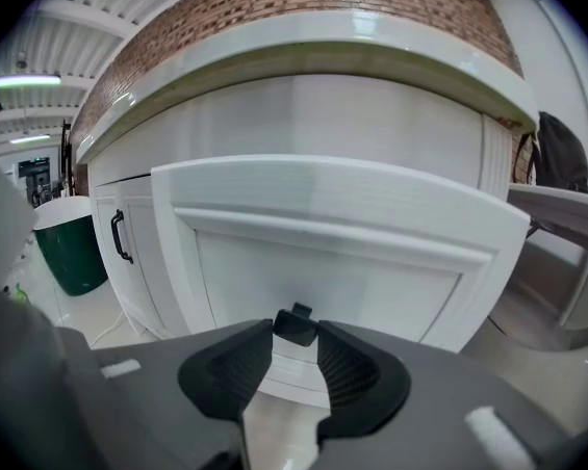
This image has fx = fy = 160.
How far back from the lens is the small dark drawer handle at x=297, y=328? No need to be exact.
10 cm

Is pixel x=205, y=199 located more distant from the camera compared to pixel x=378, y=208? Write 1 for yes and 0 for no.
1

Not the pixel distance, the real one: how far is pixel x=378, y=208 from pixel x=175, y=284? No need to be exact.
18 cm

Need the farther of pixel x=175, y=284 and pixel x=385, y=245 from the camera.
Pixel x=175, y=284

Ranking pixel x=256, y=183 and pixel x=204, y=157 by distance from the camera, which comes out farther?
Pixel x=204, y=157

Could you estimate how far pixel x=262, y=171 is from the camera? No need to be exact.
9 cm

